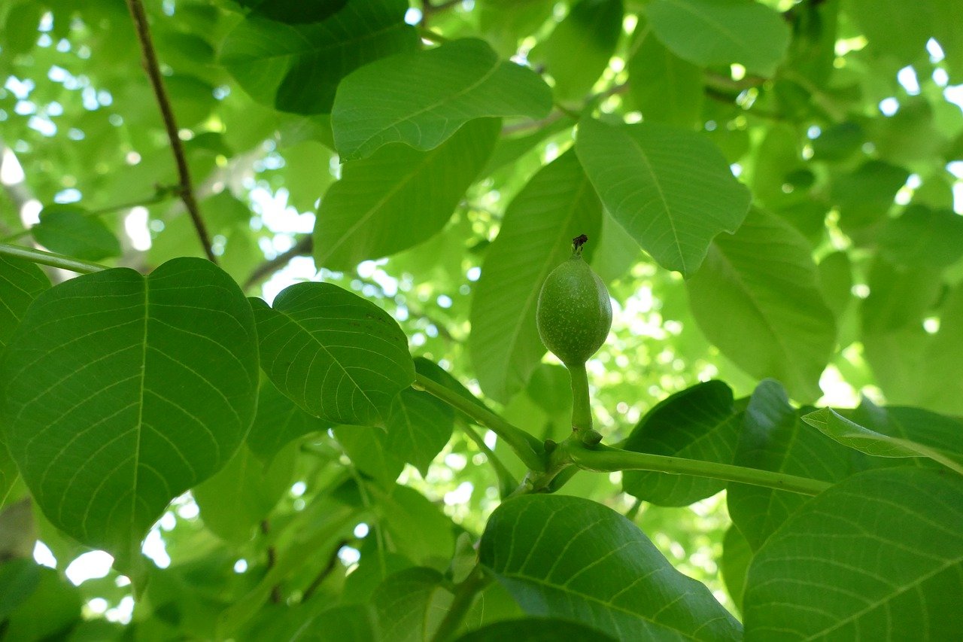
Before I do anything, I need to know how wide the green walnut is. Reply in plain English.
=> Roughly 0.9 inches.
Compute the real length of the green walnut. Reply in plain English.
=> It's about 1.5 inches long.
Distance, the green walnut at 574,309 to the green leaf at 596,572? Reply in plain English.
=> Around 2.9 inches, point to point.
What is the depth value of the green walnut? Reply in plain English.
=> Estimated at 12.0 inches.
